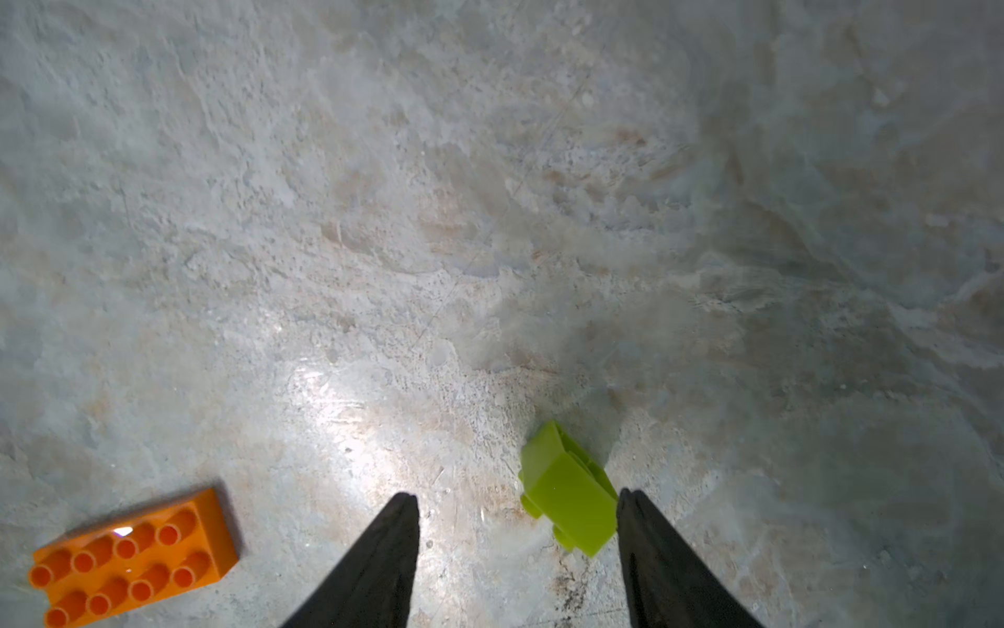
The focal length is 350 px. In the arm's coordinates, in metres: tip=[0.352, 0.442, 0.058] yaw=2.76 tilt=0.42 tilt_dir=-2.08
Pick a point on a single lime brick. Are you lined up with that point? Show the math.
Single lime brick: at (567, 492)
Where the gripper would land: (506, 437)
Gap right in the picture ≈ 0.020 m
Gap up in the picture ≈ -0.008 m
Picture right, in the arm's axes = (cos(yaw), sin(yaw)) = (cos(2.76), sin(2.76)) = (-0.928, 0.372)
Picture up, in the arm's axes = (-sin(yaw), cos(yaw)) = (-0.372, -0.928)
Move = gap right × picture right + gap up × picture up = 0.020 × (-0.928, 0.372) + (-0.008) × (-0.372, -0.928) = (-0.016, 0.015) m
New position = tip + move = (0.352, 0.442) + (-0.016, 0.015) = (0.336, 0.457) m
Length of the move = √((-0.016)² + 0.015²) = 0.022 m
Lined up (within 0.02 m)? 0.022 ≥ 0.02, so no
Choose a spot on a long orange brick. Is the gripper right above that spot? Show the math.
Long orange brick: at (135, 559)
Where the gripper would land: (506, 437)
Gap right in the picture ≈ -0.141 m
Gap up in the picture ≈ -0.040 m
Picture right, in the arm's axes = (cos(yaw), sin(yaw)) = (cos(2.76), sin(2.76)) = (-0.928, 0.372)
Picture up, in the arm's axes = (-sin(yaw), cos(yaw)) = (-0.372, -0.928)
Move = gap right × picture right + gap up × picture up = -0.141 × (-0.928, 0.372) + (-0.040) × (-0.372, -0.928) = (0.146, -0.015) m
New position = tip + move = (0.352, 0.442) + (0.146, -0.015) = (0.498, 0.427) m
Length of the move = √(0.146² + (-0.015)²) = 0.147 m
Lined up (within 0.02 m)? 0.147 ≥ 0.02, so no
